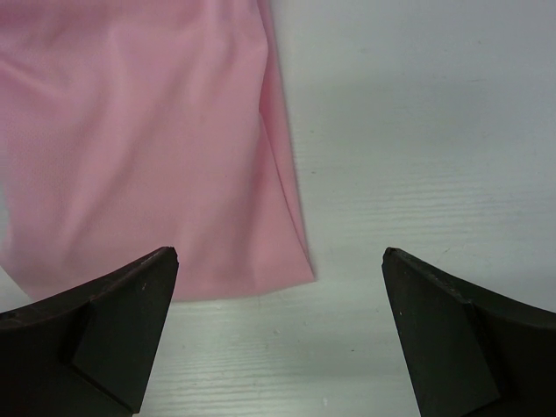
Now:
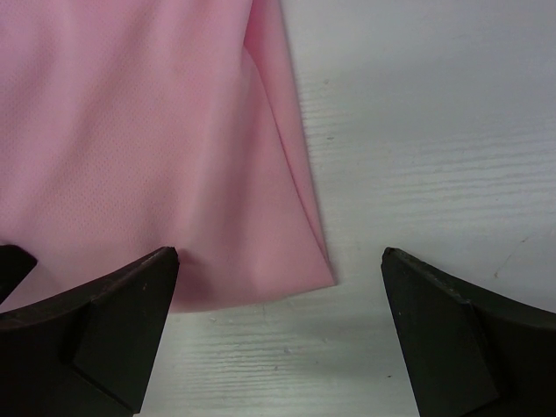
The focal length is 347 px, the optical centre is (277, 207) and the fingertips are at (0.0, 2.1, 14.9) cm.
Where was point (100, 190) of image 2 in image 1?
[138, 204]
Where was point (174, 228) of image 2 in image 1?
[191, 235]
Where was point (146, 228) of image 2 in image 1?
[170, 235]
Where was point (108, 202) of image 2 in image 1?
[143, 213]
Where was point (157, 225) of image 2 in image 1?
[179, 232]
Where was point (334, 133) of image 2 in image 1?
[316, 169]
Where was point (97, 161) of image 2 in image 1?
[138, 183]
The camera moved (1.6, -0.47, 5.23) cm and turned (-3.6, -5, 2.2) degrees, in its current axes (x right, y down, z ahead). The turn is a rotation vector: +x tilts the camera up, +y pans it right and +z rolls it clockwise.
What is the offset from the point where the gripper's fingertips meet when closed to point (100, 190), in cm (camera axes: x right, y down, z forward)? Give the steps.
Match in image 1: (138, 204)
Lens distortion: small
Corrected for the turn = (138, 204) rotated by (3.6, 5, -2.2) degrees = (171, 187)
Parallax in x = 171 − 100 = 71 px
Pixels from centre = 171 − 277 = -106 px
Depth = (focal length × move right − pixels from centre × move ahead) ÷ parallax = (347 × 1.6 − (-106) × 5.23) ÷ 71 = (555.2 − (-554.38)) ÷ 71 = 1109.58 ÷ 71 = 15.6 cm
Right of the camera = (x − centre x) × depth ÷ focal length = (100 − 277) × 15.6 ÷ 347 = -8.0 cm
Down from the camera = (y − centre y) × depth ÷ focal length = (190 − 207) × 15.6 ÷ 347 = -0.8 cm
From the fingertips = (right, down, depth) − fingertips = (-8.0, -0.8, 15.6) − (0.0, 2.1, 14.9) = (-8.0, -2.9, 0.7) cm
Between the fingers? no
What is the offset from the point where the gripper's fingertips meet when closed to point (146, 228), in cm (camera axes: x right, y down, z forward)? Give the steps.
Match in image 1: (170, 235)
Lens distortion: small
Corrected for the turn = (170, 235) rotated by (3.6, 5, -2.2) degrees = (203, 216)
Parallax in x = 203 − 146 = 57 px
Pixels from centre = 203 − 277 = -74 px
Depth = (focal length × move right − pixels from centre × move ahead) ÷ parallax = (347 × 1.6 − (-74) × 5.23) ÷ 57 = (555.2 − (-387.02)) ÷ 57 = 942.22 ÷ 57 = 16.5 cm
Right of the camera = (x − centre x) × depth ÷ focal length = (146 − 277) × 16.5 ÷ 347 = -6.2 cm
Down from the camera = (y − centre y) × depth ÷ focal length = (228 − 207) × 16.5 ÷ 347 = 1.0 cm
From the fingertips = (right, down, depth) − fingertips = (-6.2, 1.0, 16.5) − (0.0, 2.1, 14.9) = (-6.2, -1.1, 1.6) cm
Between the fingers? no
